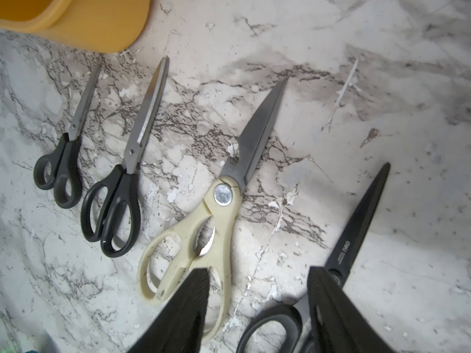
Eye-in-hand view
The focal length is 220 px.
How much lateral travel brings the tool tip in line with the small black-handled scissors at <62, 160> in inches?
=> left by 7.2
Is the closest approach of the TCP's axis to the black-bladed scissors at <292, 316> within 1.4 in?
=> no
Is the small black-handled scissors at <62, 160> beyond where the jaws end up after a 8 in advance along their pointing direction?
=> no
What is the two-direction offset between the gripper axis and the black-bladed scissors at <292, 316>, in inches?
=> right by 1.0, down by 2.3
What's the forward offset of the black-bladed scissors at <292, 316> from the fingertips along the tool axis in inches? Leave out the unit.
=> 0.8
